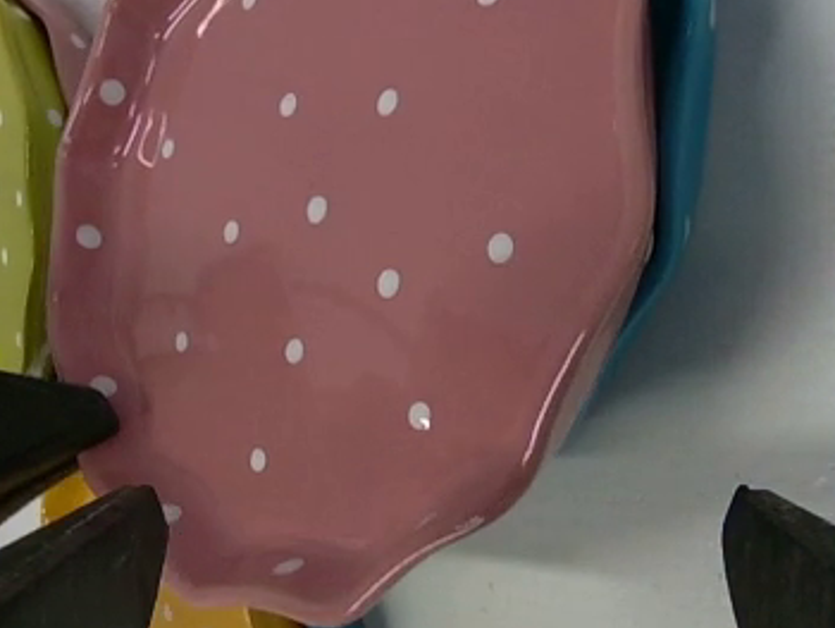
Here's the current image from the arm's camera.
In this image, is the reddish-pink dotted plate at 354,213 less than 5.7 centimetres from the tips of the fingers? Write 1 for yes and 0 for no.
0

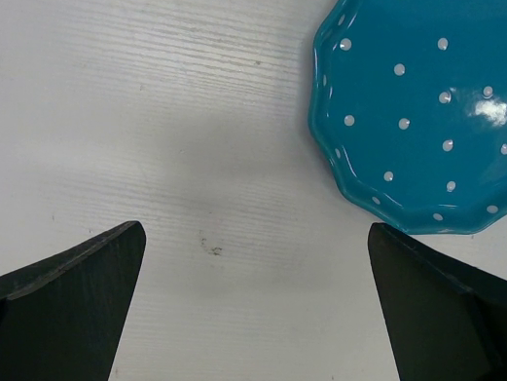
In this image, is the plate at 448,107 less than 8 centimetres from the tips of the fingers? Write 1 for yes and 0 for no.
0

